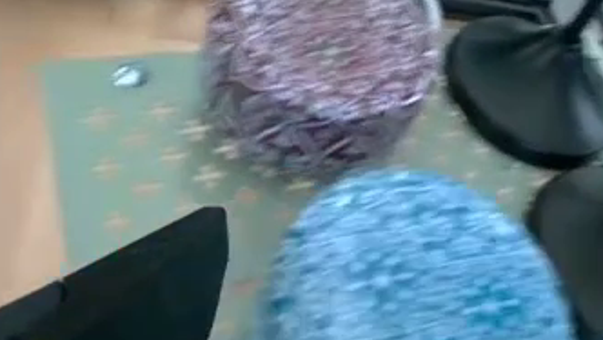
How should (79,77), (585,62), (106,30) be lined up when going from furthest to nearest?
(106,30) > (585,62) > (79,77)

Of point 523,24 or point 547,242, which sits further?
point 523,24

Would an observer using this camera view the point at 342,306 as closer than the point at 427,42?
Yes

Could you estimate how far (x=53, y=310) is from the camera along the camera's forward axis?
7.2cm

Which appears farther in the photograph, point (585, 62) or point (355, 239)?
point (585, 62)

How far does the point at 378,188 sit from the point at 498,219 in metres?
0.026

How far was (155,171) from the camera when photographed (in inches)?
6.30

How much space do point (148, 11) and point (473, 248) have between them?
1.047 feet

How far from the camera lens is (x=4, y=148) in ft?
1.012

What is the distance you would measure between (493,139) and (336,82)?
0.076 meters

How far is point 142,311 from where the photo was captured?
8.1cm

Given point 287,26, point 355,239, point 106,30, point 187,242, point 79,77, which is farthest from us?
point 106,30

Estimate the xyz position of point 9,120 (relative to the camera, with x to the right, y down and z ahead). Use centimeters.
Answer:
(-14.6, -2.6, 31.8)

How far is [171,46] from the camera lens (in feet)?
1.216

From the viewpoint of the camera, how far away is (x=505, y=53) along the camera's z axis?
19.9 centimetres

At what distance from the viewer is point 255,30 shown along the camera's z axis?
0.483ft

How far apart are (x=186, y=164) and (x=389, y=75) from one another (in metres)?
0.060

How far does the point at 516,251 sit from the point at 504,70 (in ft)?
0.329

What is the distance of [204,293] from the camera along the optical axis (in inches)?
3.94

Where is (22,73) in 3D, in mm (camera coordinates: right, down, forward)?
(-149, -53, 336)

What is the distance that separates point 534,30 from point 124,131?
0.463ft

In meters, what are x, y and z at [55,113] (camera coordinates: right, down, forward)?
(-0.064, -0.015, 0.164)

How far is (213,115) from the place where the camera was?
17.1 centimetres
